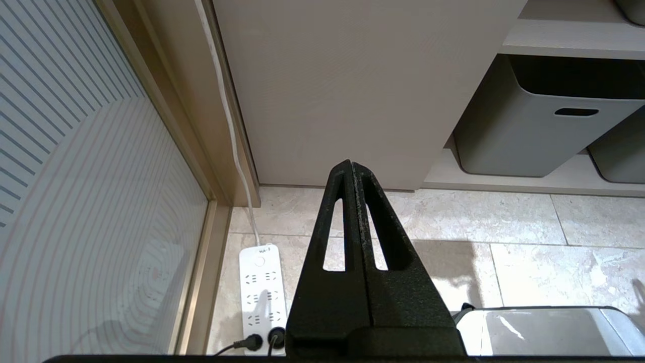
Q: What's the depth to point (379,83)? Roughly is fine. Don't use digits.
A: Twenty-one inches.
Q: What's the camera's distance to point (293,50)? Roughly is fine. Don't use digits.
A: Nineteen inches.
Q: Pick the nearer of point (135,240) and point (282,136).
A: Point (135,240).
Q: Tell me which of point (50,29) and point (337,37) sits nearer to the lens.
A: Point (50,29).
